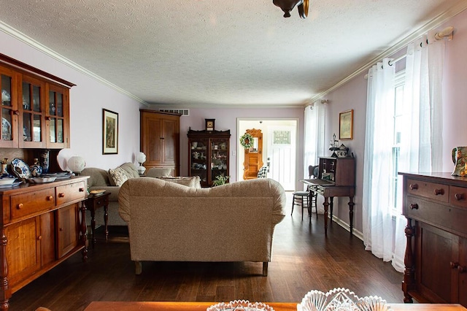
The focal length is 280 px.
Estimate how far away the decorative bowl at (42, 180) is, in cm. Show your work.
Edges: (29, 180), (55, 179)
Real span ≈ 23.2 cm
Span in pixels = sqrt((55 - 29)^2 + (180 - 179)^2) = 26 px
Depth = focal length * real span / span in pixels = 280 * 23.2 / 26 = 249.8 cm
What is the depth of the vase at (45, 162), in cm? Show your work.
Edges: (44, 149), (44, 173)
Real span ≈ 24.7 cm
Span in pixels = 173 - 149 = 24 px
Depth = focal length * real span / span in pixels = 280 * 24.7 / 24 = 288.2 cm
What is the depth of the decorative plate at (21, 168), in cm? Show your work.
Edges: (13, 159), (28, 178)
Real span ≈ 22.1 cm
Span in pixels = sqrt((28 - 13)^2 + (178 - 159)^2) = 24 px
Depth = focal length * real span / span in pixels = 280 * 22.1 / 24 = 257.8 cm
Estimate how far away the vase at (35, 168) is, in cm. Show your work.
Edges: (34, 158), (38, 177)
Real span ≈ 18.4 cm
Span in pixels = sqrt((38 - 34)^2 + (177 - 158)^2) = 19 px
Depth = focal length * real span / span in pixels = 280 * 18.4 / 19 = 271.2 cm
